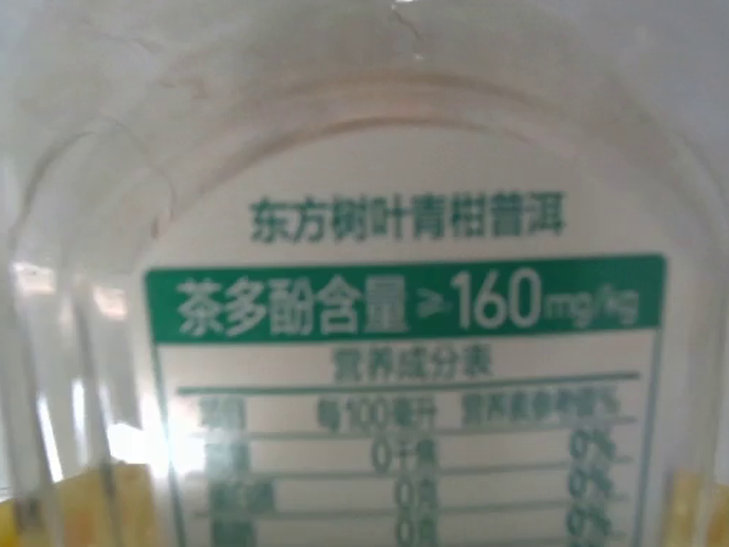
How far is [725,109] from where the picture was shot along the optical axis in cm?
8.7

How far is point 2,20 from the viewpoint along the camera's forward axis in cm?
8.8

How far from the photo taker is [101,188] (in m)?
0.095

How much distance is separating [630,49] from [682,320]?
0.045 m

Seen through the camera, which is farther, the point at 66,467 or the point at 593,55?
the point at 66,467

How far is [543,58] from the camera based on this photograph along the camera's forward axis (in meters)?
0.086

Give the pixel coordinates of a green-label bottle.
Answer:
(389, 305)

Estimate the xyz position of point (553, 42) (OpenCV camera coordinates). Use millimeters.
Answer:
(29, -36, 85)

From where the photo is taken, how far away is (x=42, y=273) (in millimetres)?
100

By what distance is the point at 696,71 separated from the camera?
0.085m

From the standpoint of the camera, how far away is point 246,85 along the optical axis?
0.293 feet

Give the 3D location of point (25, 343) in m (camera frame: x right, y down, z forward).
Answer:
(-0.062, 0.013, 0.103)

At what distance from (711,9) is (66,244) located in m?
0.111

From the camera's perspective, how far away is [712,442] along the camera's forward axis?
0.333 feet

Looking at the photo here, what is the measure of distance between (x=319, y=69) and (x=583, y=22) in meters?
0.041

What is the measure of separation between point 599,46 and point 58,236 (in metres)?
0.095
